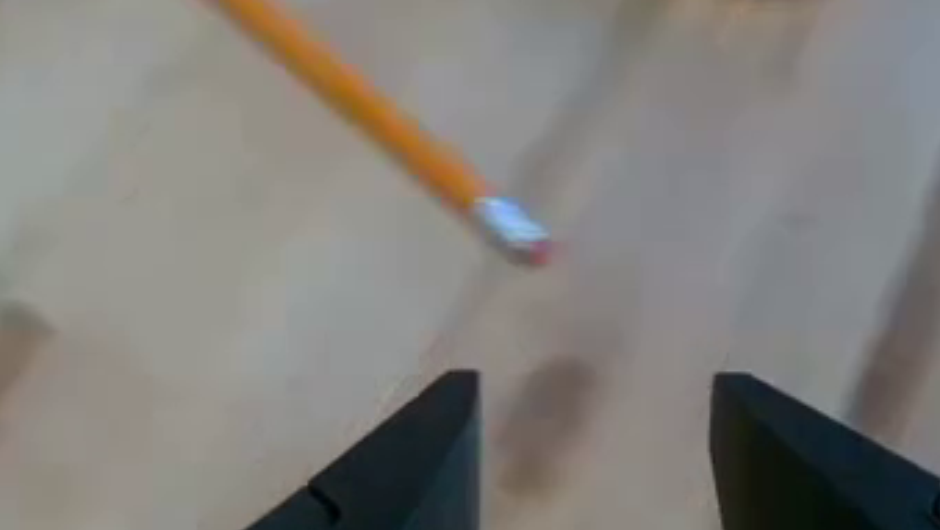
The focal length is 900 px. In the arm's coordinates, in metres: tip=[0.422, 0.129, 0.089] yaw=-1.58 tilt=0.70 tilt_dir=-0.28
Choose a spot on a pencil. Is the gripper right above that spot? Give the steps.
Pencil: pixel (331, 76)
Spot straight below the gripper: (478, 469)
Gap right in the picture ≈ -0.038 m
Gap up in the picture ≈ 0.087 m
Picture right, in the arm's axes = (cos(yaw), sin(yaw)) = (cos(-1.58), sin(-1.58)) = (-0.009, -1.000)
Picture up, in the arm's axes = (-sin(yaw), cos(yaw)) = (1.000, -0.009)
Move = gap right · picture right + gap up · picture up = -0.038 · (-0.009, -1.000) + 0.087 · (1.000, -0.009) = (0.087, 0.037) m
New position = tip + move = (0.422, 0.129) + (0.087, 0.037) = (0.509, 0.166) m
Length of the move = √(0.087² + 0.037²) = 0.095 m
Lined up (within 0.02 m)? 0.095 ≥ 0.02, so no
